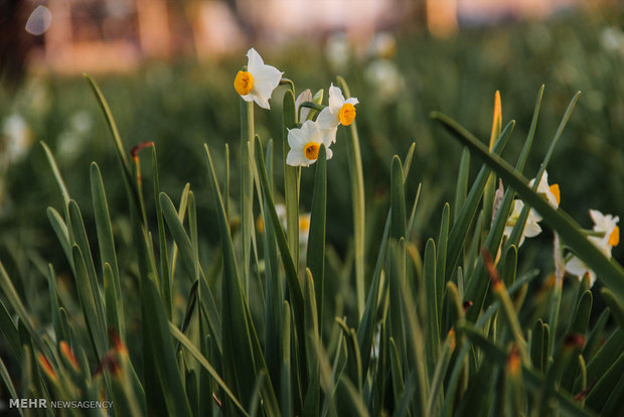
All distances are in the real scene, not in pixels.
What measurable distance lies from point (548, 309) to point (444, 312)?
1.16 feet

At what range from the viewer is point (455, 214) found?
646 millimetres

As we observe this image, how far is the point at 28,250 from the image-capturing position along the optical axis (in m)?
1.30

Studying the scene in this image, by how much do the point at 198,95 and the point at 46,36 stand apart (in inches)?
228

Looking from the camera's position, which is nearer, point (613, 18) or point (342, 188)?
point (342, 188)

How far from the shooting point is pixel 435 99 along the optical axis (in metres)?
2.27

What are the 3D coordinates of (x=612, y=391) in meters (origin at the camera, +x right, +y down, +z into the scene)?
(0.28, 0.17, 0.54)

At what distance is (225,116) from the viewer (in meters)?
2.54

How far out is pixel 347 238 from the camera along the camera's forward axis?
1645mm

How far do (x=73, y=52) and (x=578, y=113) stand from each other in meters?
11.0

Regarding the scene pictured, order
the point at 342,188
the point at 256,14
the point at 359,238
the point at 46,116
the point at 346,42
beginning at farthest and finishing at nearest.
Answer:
1. the point at 256,14
2. the point at 346,42
3. the point at 46,116
4. the point at 342,188
5. the point at 359,238

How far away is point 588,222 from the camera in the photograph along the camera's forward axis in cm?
155

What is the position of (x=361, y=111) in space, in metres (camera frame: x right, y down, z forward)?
(0.18, -0.35, 2.11)

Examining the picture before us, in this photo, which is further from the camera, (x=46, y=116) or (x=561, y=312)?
(x=46, y=116)

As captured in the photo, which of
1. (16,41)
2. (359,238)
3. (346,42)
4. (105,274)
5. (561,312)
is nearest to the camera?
(105,274)

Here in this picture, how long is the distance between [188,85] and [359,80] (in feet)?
4.17

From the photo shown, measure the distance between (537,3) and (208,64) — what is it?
1035cm

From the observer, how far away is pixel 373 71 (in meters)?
2.47

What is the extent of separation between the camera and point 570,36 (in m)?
3.56

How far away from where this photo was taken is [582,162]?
70.6 inches

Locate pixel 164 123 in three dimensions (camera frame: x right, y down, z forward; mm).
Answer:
(-635, -366, 2537)

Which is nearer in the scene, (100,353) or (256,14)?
(100,353)

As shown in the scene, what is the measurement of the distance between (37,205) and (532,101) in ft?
5.90
